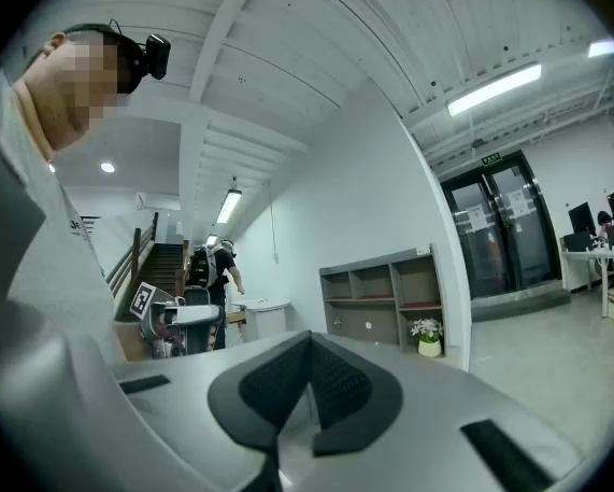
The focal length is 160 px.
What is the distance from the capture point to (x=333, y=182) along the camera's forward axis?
141.2 cm

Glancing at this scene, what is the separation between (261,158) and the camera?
6.523 ft

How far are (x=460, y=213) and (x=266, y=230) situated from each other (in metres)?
3.61

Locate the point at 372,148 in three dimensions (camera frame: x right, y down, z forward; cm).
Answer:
(50.3, -76.2, 108.9)

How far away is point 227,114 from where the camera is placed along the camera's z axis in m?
1.09

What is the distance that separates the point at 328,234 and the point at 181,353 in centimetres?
134.5

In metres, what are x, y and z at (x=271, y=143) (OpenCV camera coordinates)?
(-0.441, -1.244, 1.771)

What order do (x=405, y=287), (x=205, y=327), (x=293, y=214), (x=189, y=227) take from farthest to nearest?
(x=189, y=227), (x=293, y=214), (x=405, y=287), (x=205, y=327)

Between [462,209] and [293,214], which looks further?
[462,209]

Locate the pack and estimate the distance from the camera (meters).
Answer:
(426,249), 0.714 meters

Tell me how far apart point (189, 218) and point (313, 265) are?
9.020 feet

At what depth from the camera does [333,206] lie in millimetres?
1413

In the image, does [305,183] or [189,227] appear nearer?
[305,183]

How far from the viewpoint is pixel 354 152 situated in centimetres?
122.8

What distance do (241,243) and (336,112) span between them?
3100 millimetres

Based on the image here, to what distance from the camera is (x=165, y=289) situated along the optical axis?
405.5 cm

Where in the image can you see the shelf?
(386, 294)

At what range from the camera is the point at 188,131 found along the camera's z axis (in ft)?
3.69

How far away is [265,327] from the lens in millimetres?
1367
